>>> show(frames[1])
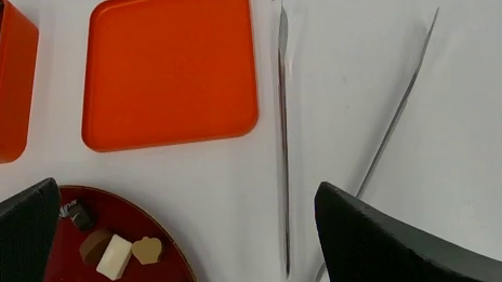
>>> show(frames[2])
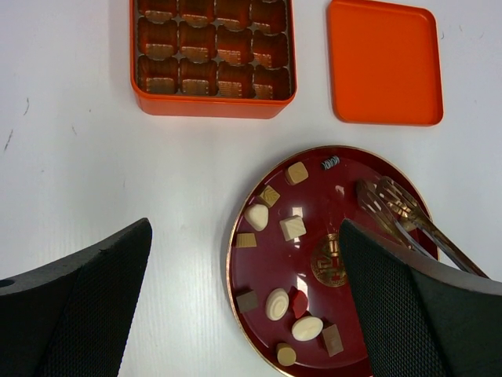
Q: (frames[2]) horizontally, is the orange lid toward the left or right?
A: right
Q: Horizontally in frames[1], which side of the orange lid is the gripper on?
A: right
